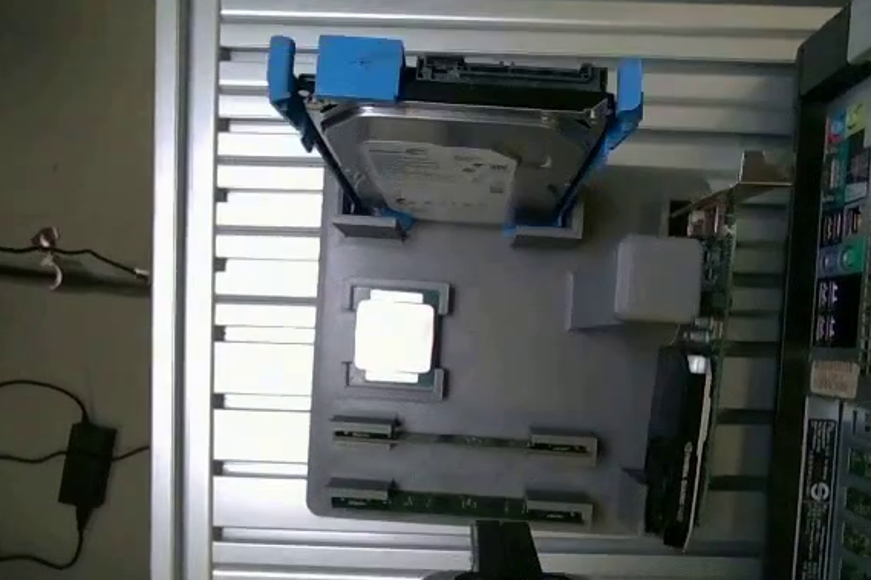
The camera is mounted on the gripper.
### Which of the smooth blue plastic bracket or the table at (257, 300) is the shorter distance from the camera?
The smooth blue plastic bracket

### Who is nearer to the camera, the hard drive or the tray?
The hard drive

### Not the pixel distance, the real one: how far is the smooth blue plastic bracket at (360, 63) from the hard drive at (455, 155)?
Approx. 51 mm

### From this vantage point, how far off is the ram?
Approx. 340 mm

